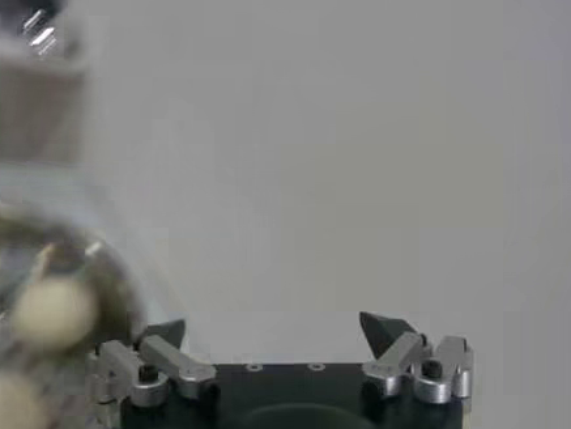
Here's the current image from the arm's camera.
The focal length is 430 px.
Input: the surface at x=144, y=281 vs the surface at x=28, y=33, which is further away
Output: the surface at x=28, y=33
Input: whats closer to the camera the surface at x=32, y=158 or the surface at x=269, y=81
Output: the surface at x=269, y=81
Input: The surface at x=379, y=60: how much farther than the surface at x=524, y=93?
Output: 8.0 centimeters
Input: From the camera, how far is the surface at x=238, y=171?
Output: 59.1 centimeters
